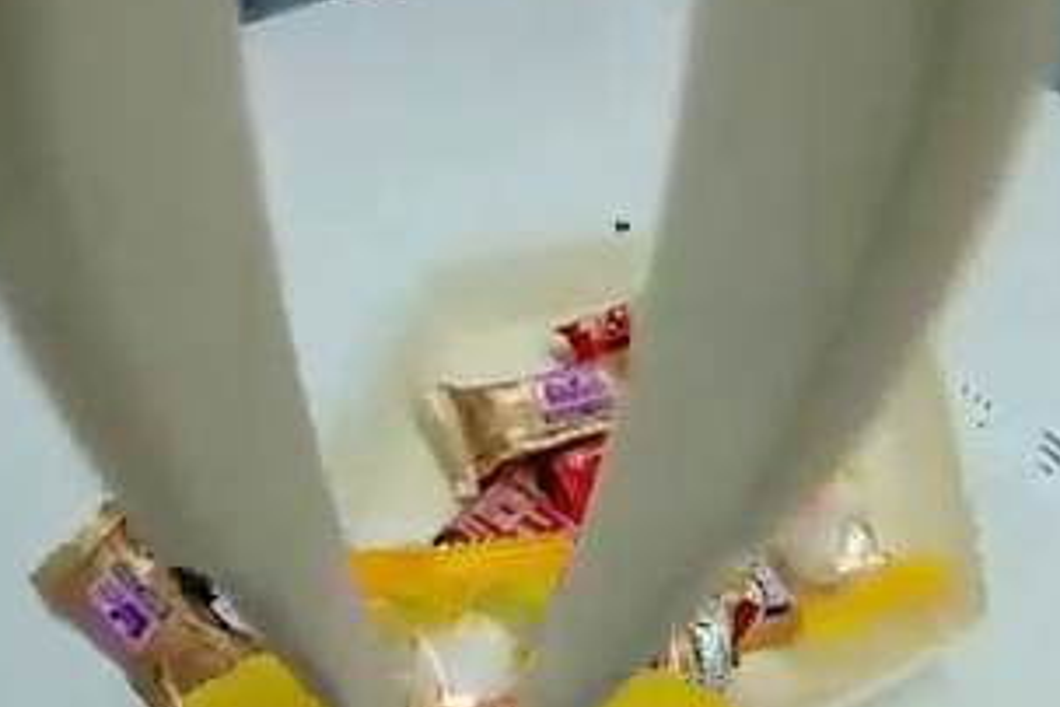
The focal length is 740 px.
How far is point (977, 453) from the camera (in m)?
0.23
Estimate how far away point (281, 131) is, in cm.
46.1
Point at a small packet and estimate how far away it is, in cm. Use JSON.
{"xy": [495, 425], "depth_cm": 23.8}
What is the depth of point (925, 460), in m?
0.21
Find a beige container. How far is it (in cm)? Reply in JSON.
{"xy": [481, 323], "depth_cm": 28.1}
